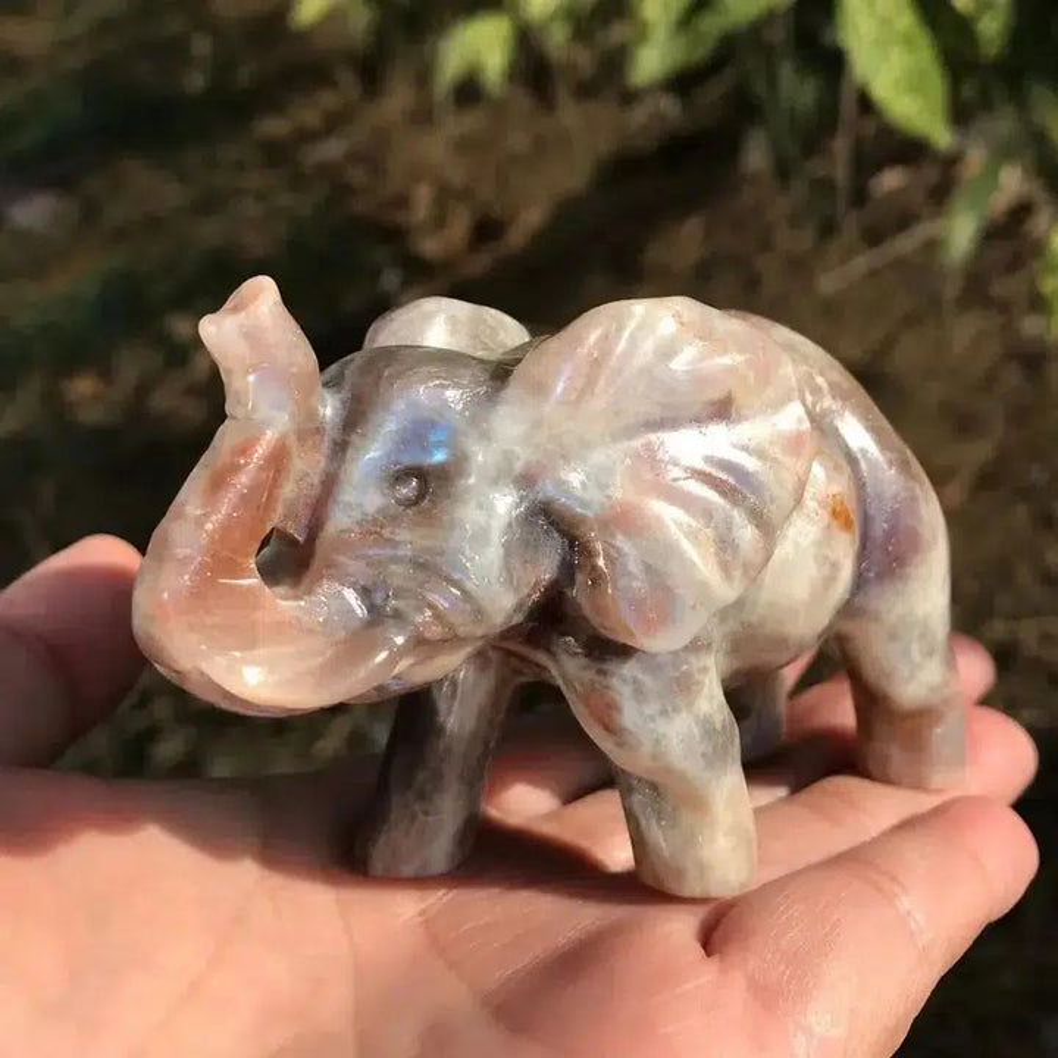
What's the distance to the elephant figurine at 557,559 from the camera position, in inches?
about 9.5 in
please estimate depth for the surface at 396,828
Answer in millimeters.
about 275 mm
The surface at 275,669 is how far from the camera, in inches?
about 9.1 in
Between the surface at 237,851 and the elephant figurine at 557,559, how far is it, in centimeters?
about 7.0 cm
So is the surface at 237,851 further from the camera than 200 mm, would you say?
yes
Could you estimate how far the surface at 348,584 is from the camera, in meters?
about 0.237 m
